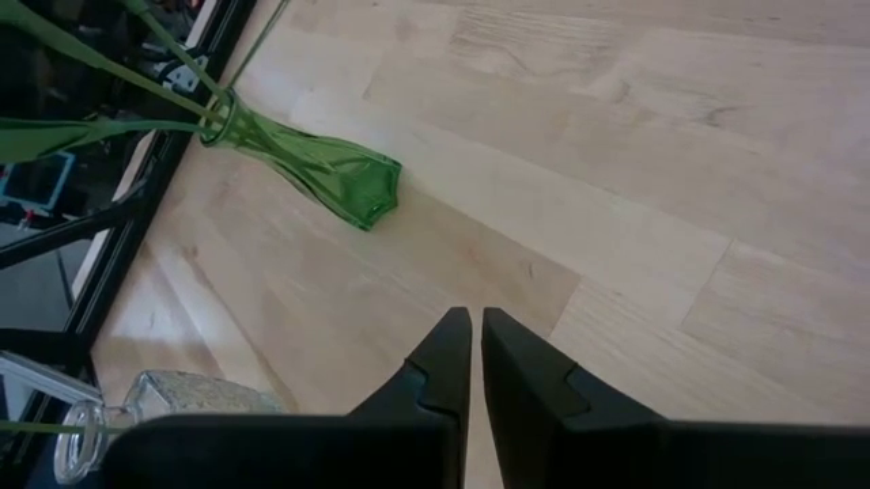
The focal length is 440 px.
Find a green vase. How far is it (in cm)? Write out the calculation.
Position in the image: (345, 175)
Endpoints: (226, 119), (397, 204)
Span in pixels = √((397 − 226)² + (204 − 119)²) = 191 px
Physical span ≈ 12.5 cm
Distance from the camera = focal length × physical span / span in pixels = 440 × 12.5 / 191 = 28.8 cm
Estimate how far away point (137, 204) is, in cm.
58.3
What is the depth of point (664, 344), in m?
0.201
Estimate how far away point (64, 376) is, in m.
0.558
